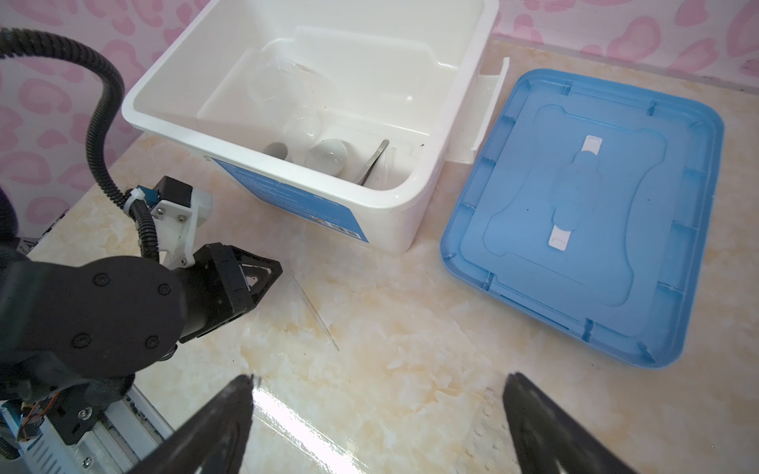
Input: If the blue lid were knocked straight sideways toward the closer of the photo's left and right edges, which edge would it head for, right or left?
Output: right
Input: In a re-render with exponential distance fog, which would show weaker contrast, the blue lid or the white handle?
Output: the blue lid
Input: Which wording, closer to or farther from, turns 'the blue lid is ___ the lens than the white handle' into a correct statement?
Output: farther from
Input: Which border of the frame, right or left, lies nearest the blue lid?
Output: right
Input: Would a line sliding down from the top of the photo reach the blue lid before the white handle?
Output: no
